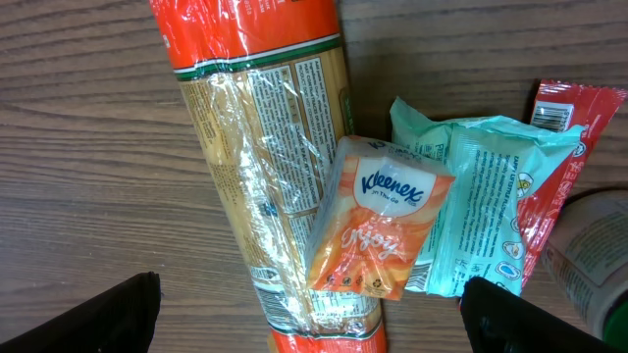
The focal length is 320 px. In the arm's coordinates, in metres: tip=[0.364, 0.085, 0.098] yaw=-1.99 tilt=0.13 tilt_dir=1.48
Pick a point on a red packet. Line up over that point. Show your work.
Red packet: at (572, 104)
Spot straight below the gripper: (326, 199)
Error right in the image ≈ 0.110 m
Error up in the image ≈ 0.037 m
Image right, in the arm's axes = (cos(yaw), sin(yaw)) = (cos(-1.99), sin(-1.99)) = (-0.407, -0.913)
Image up, in the arm's axes = (-sin(yaw), cos(yaw)) = (0.913, -0.407)
Move = error right · image right + error up · image up = 0.110 · (-0.407, -0.913) + 0.037 · (0.913, -0.407) = (-0.011, -0.115) m
New position = tip + move = (0.364, 0.085) + (-0.011, -0.115) = (0.353, -0.030) m
Length of the move = √((-0.011)² + (-0.115)²) = 0.116 m
Lined up to begin with (within 0.02 m)? 0.116 ≥ 0.02, so no
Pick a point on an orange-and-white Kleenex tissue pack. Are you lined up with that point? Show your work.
Orange-and-white Kleenex tissue pack: at (389, 184)
Spot straight below the gripper: (326, 199)
Error right in the image ≈ 0.026 m
Error up in the image ≈ 0.010 m
Image right, in the arm's axes = (cos(yaw), sin(yaw)) = (cos(-1.99), sin(-1.99)) = (-0.407, -0.913)
Image up, in the arm's axes = (-sin(yaw), cos(yaw)) = (0.913, -0.407)
Move = error right · image right + error up · image up = 0.026 · (-0.407, -0.913) + 0.010 · (0.913, -0.407) = (-0.001, -0.028) m
New position = tip + move = (0.364, 0.085) + (-0.001, -0.028) = (0.363, 0.057) m
Length of the move = √((-0.001)² + (-0.028)²) = 0.028 m
Lined up (within 0.02 m)? 0.028 ≥ 0.02, so no
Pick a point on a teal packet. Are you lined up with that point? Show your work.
Teal packet: at (500, 153)
Spot straight below the gripper: (326, 199)
Error right in the image ≈ 0.076 m
Error up in the image ≈ 0.019 m
Image right, in the arm's axes = (cos(yaw), sin(yaw)) = (cos(-1.99), sin(-1.99)) = (-0.407, -0.913)
Image up, in the arm's axes = (-sin(yaw), cos(yaw)) = (0.913, -0.407)
Move = error right · image right + error up · image up = 0.076 · (-0.407, -0.913) + 0.019 · (0.913, -0.407) = (-0.014, -0.077) m
New position = tip + move = (0.364, 0.085) + (-0.014, -0.077) = (0.350, 0.008) m
Length of the move = √((-0.014)² + (-0.077)²) = 0.078 m
Lined up (within 0.02 m)? 0.078 ≥ 0.02, so no
